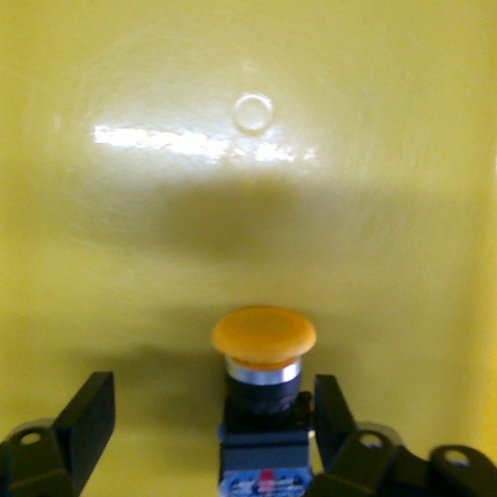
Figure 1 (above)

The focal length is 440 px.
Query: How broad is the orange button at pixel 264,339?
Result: roughly 38 millimetres
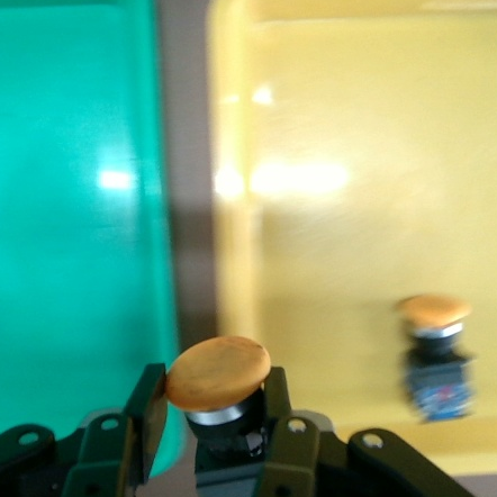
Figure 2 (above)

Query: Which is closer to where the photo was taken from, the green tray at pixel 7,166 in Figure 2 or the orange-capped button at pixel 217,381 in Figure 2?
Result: the orange-capped button
